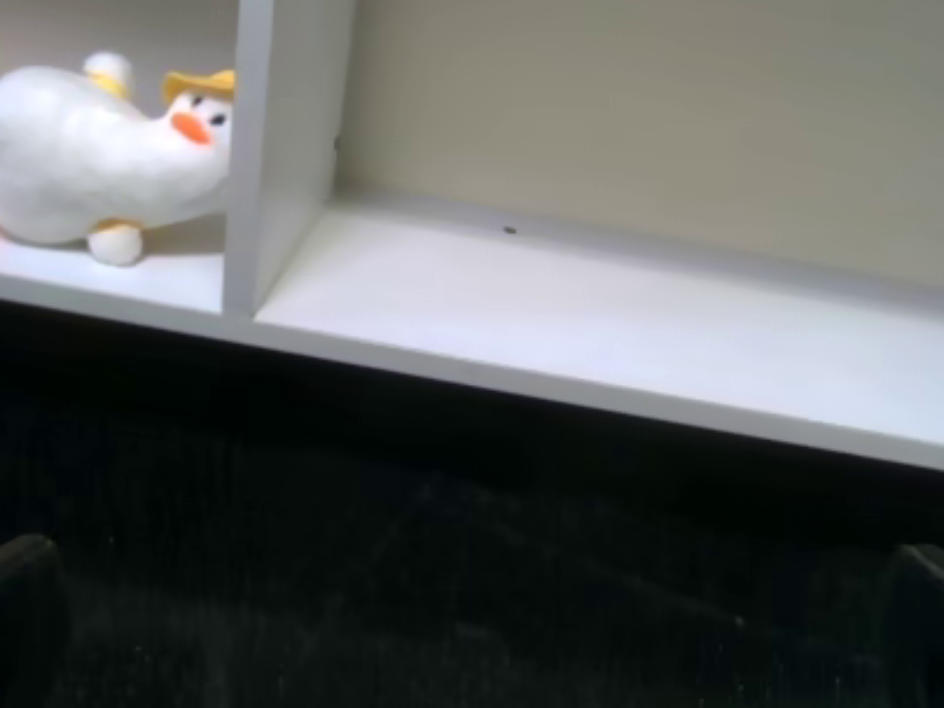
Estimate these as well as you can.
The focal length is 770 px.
Which direction in the picture, left or right, would the white goose plush travel if it were pushed directly toward the gripper?
=> right
If someone wants the gripper to touch the white goose plush, which way, right or left, should they move it in the camera's view?
=> left
